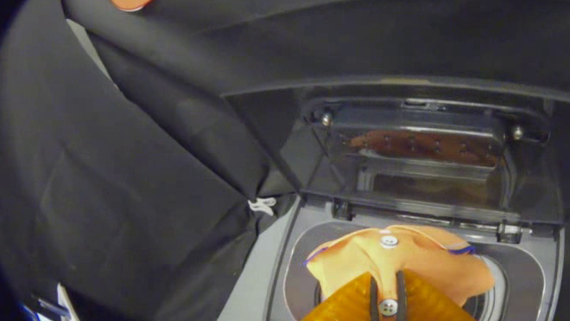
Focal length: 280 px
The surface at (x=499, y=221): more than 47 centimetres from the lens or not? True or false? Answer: false
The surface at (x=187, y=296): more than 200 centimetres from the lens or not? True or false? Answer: false
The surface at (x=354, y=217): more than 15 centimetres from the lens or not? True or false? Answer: true
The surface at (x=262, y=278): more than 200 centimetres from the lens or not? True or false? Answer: false
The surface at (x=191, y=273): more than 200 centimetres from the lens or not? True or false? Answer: false
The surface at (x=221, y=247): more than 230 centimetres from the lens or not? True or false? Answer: false
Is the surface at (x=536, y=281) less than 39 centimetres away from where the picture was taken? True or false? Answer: true
